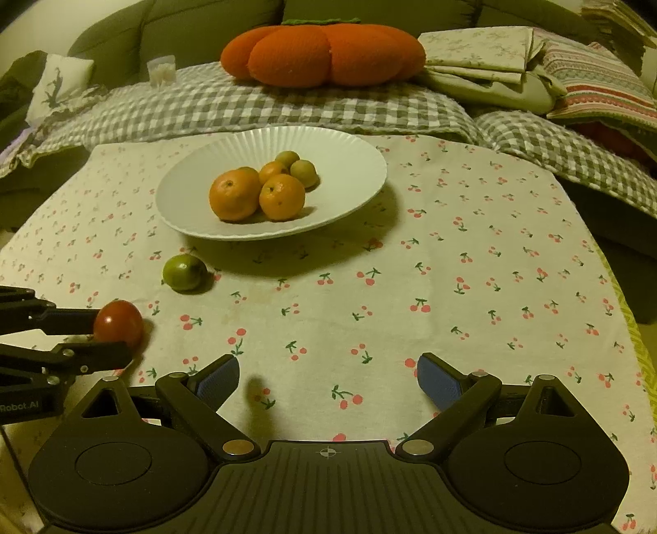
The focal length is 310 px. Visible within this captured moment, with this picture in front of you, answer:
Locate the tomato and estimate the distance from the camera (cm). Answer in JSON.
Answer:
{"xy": [119, 325], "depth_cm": 16.3}

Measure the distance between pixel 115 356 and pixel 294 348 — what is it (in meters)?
0.11

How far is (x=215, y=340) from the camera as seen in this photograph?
18.4 centimetres

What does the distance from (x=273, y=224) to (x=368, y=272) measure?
0.08 meters

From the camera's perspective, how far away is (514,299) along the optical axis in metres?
0.20

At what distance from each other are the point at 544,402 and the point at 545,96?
598mm

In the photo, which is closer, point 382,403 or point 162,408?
point 162,408

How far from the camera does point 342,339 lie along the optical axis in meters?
0.18

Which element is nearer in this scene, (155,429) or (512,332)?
(155,429)

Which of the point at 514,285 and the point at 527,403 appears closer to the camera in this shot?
the point at 527,403

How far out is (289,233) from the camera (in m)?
0.19

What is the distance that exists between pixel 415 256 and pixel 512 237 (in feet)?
0.36

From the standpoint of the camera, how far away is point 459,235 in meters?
0.25

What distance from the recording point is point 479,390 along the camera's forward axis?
7.9cm

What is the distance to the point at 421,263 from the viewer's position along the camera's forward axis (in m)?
0.23

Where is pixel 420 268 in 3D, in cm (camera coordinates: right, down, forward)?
(6.9, -1.2, 22.4)

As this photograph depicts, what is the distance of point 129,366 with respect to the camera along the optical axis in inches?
6.59

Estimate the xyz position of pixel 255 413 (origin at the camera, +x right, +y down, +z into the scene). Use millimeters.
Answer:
(-40, 70, 153)
